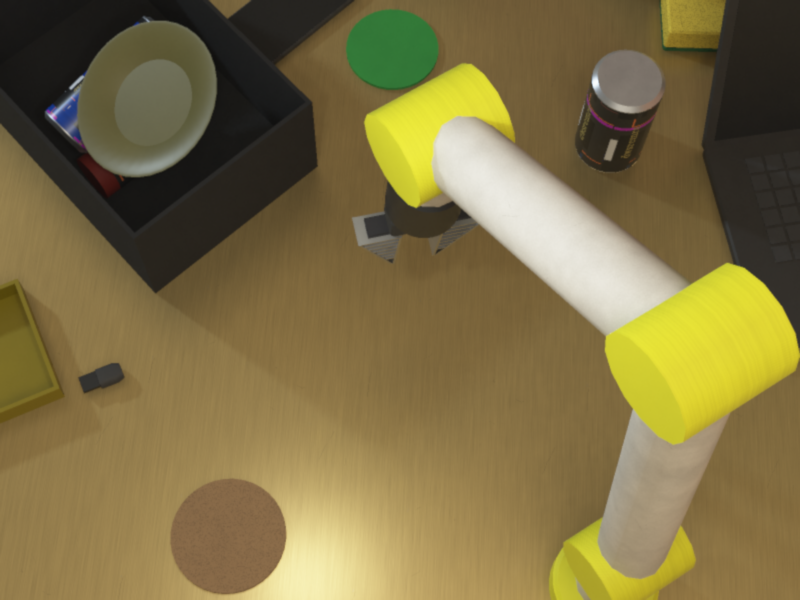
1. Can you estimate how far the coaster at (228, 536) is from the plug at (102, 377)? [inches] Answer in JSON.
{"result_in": 7.3}
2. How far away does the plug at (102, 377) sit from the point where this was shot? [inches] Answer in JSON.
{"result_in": 46.9}
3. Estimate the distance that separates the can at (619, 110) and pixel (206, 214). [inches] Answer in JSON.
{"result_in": 15.0}
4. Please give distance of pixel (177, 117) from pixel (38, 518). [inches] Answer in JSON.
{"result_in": 14.6}
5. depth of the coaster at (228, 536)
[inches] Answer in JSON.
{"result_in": 45.1}
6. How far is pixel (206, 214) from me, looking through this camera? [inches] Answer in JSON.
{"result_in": 46.9}
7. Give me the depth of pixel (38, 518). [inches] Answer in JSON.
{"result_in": 45.4}
